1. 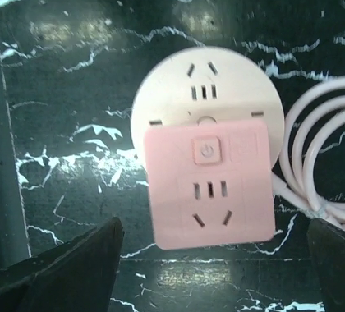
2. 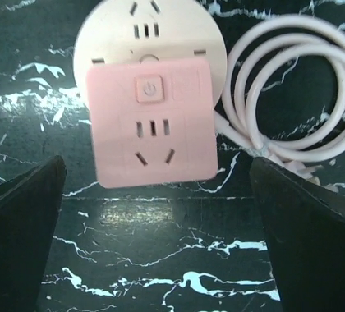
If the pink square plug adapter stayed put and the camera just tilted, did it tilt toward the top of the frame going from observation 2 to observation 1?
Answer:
Yes.
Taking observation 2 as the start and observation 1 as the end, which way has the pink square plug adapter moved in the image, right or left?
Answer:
Right.
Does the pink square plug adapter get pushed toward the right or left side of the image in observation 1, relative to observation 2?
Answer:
Right.
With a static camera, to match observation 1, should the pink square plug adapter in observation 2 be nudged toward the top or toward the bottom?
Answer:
Toward the bottom.
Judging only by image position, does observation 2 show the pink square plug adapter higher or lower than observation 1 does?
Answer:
Higher.
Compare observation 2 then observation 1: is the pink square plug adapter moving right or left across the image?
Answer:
Right.
